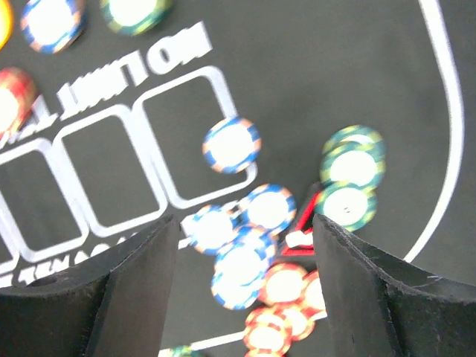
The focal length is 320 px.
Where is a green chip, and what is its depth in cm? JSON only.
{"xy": [347, 201], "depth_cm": 22.9}
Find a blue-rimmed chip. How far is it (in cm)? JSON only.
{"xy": [231, 145], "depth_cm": 24.7}
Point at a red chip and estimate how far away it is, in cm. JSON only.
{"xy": [8, 94], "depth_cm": 25.2}
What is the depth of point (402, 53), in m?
0.220
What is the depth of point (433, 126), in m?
0.227
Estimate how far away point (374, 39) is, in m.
0.220
